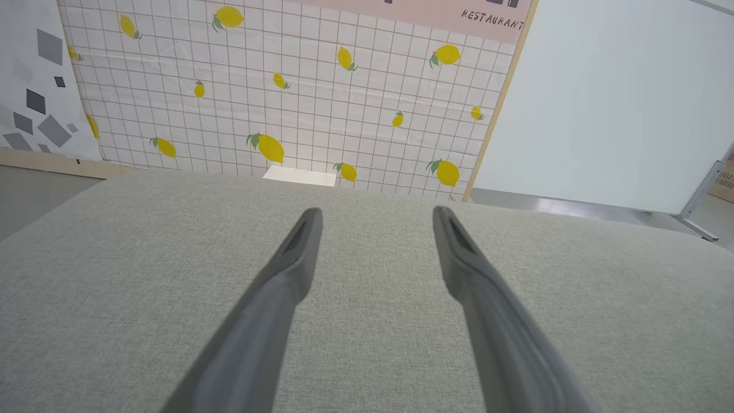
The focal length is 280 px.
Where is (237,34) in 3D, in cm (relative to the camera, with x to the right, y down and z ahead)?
(-33.5, -43.0, 74.2)

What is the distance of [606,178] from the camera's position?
1.150m

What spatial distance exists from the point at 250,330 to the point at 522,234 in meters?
0.402

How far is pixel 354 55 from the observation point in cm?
77.3

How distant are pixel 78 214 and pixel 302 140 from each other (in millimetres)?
632

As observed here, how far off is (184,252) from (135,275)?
4.2 centimetres

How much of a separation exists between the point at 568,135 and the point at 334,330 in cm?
121.1

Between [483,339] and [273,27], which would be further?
[273,27]

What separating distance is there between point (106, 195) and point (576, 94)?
1309 mm

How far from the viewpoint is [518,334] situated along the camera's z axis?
64mm

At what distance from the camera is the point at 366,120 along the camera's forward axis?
86.1cm

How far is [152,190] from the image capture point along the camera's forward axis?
365mm

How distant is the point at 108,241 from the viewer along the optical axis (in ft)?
0.899

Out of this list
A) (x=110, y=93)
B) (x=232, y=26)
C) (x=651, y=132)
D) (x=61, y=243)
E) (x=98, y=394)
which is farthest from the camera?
(x=651, y=132)

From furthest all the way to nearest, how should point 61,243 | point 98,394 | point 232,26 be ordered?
point 232,26, point 61,243, point 98,394

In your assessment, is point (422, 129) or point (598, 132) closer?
point (422, 129)

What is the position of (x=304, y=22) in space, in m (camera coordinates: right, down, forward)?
(-0.155, -0.455, 0.731)

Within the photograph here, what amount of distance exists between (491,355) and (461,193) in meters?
0.967

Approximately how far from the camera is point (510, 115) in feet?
3.340

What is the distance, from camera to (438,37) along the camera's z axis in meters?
0.752

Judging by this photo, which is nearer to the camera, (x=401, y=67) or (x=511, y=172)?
(x=401, y=67)

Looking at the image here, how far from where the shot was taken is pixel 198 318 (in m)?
0.212

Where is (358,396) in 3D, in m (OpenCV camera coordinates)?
(-0.003, 0.132, 0.180)
